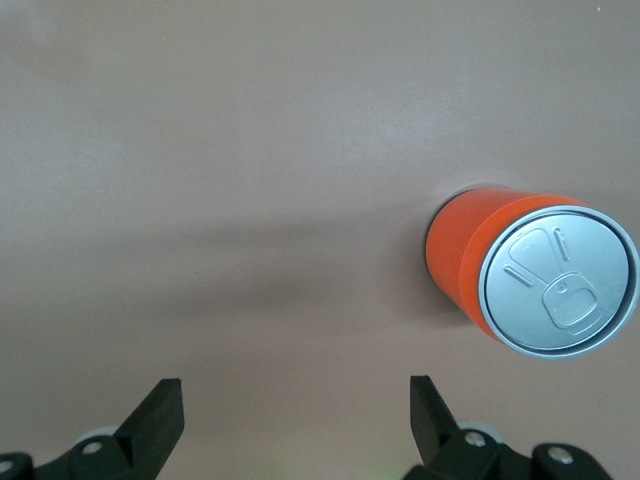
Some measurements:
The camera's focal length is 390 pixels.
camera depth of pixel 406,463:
670 mm
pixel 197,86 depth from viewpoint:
567 mm
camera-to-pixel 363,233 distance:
600 mm
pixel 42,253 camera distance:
618 mm
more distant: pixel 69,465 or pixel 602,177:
pixel 602,177
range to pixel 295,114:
571 mm
